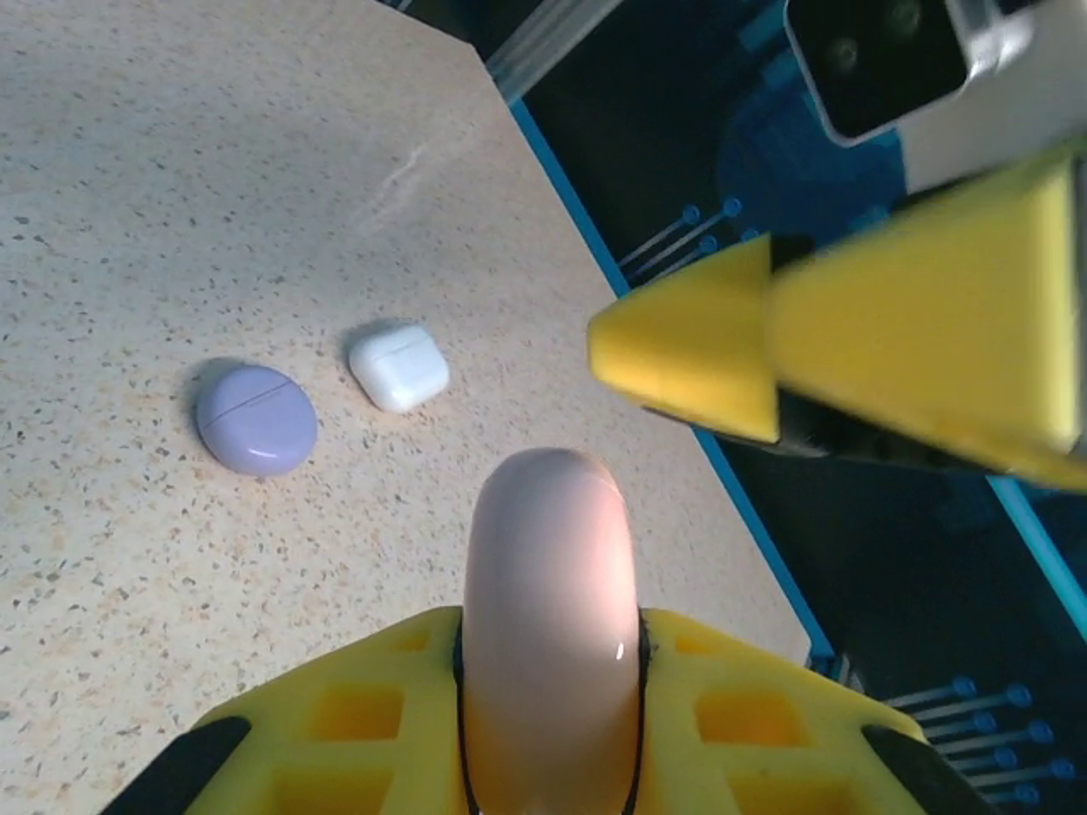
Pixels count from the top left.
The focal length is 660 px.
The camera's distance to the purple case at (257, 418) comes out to 10.6 inches.
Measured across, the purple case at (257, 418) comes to 2.0 inches.
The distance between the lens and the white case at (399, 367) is 13.6 inches.
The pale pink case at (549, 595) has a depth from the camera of 2.7 inches.
